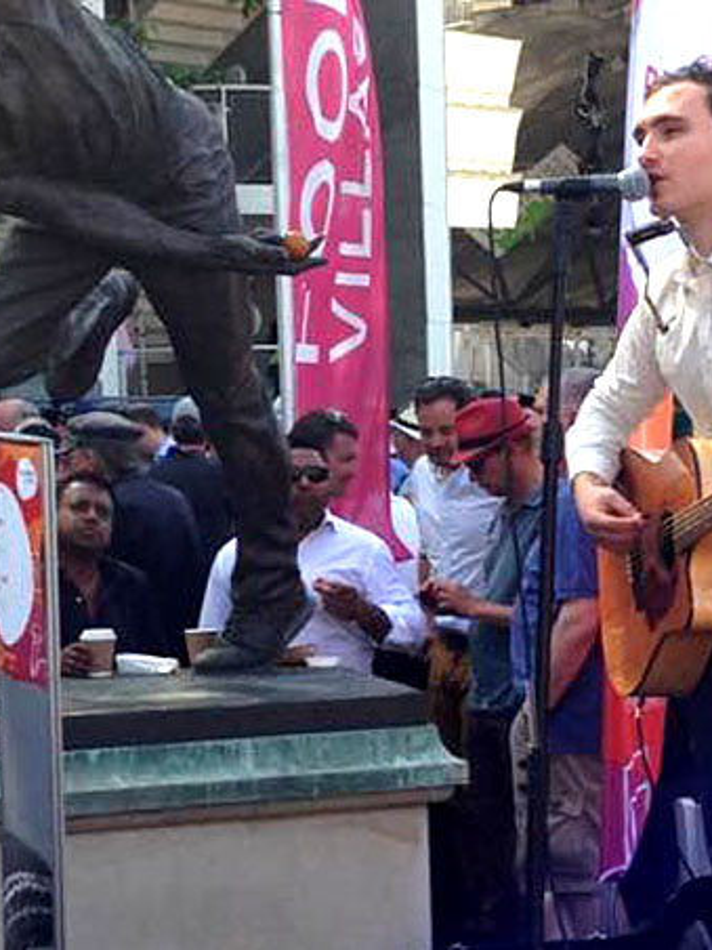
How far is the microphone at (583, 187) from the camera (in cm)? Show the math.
Opposite edges: (498, 187), (650, 186)
True span parallel to the image plane ≈ 33.0 cm
Span in the image = √((650 - 498)² + (187 - 186)²) = 152 px
Focal length ≈ 2160 px
Distance = focal length × true span / span in the image = 2160 × 33.0 / 152 = 468.9 cm
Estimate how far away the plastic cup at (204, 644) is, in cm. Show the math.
Opposite edges: (195, 628), (194, 665)
True span parallel to the image plane ≈ 10.2 cm
Span in the image = √((195 - 194)² + (665 - 628)²) = 37 px
Distance = focal length × true span / span in the image = 2160 × 10.2 / 37 = 595.5 cm
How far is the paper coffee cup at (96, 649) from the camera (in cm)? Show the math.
Opposite edges: (98, 628), (98, 677)
True span parallel to the image plane ≈ 13.0 cm
Span in the image = 677 - 628 = 49 px
Distance = focal length × true span / span in the image = 2160 × 13.0 / 49 = 573.1 cm
